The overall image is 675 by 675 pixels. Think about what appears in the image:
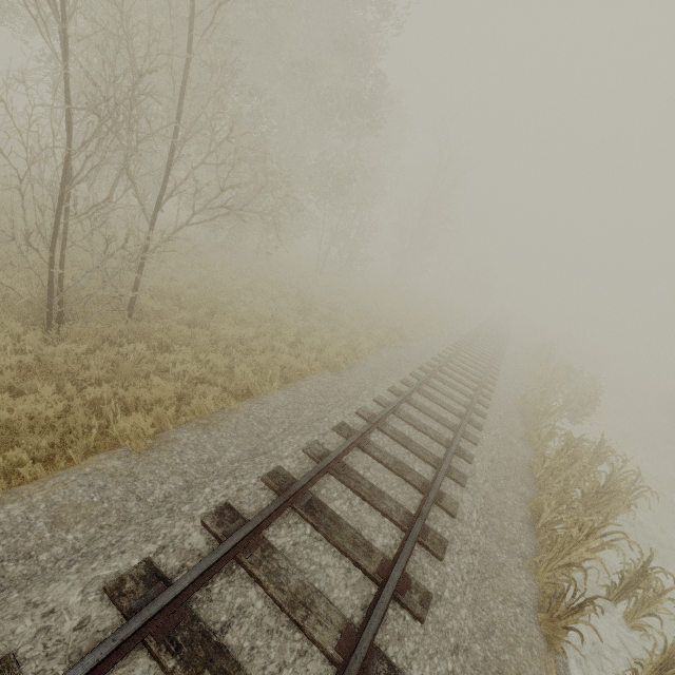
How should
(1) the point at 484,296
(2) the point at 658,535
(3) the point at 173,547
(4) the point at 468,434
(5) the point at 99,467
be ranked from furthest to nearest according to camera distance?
(1) the point at 484,296, (2) the point at 658,535, (4) the point at 468,434, (5) the point at 99,467, (3) the point at 173,547

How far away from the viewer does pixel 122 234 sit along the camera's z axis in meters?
13.9

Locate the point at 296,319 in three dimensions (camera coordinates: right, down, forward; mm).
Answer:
(-1468, -667, 12203)

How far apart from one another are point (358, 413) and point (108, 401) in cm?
455

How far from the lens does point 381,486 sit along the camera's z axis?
17.9ft

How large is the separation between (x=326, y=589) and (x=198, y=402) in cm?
371

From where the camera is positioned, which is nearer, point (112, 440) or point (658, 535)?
point (112, 440)

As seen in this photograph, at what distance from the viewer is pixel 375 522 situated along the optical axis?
15.5ft

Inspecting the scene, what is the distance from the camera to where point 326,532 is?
166 inches

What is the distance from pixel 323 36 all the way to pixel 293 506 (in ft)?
65.1

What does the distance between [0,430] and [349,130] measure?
59.7 ft

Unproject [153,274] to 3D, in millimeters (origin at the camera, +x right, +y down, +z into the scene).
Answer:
(-5998, -2045, 11000)

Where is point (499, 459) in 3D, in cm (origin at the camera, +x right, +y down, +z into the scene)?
(393, 296, 820)

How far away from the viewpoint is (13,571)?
2904 millimetres

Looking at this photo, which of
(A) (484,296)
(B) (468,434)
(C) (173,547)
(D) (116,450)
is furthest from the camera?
(A) (484,296)

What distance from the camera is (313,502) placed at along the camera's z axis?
4555 millimetres

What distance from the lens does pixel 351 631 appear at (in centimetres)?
329

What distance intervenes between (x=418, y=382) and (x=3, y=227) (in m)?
12.1

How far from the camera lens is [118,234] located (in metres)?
13.8

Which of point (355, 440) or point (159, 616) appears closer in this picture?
point (159, 616)

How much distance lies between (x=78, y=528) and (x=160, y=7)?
1524 cm

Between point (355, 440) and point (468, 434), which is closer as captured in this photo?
point (355, 440)

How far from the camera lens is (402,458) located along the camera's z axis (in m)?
6.39
